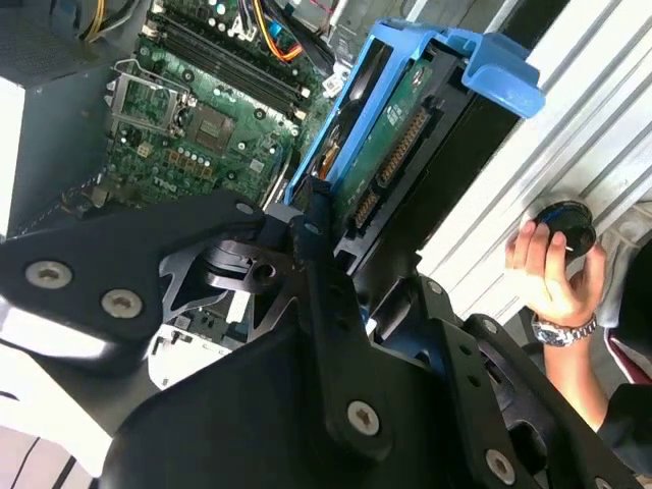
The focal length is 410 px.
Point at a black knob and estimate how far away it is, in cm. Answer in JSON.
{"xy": [563, 223], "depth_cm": 41.9}
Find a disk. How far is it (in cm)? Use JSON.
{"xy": [402, 122], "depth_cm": 11.4}
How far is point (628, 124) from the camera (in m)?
0.41
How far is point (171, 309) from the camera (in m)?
0.10
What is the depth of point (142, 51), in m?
0.37
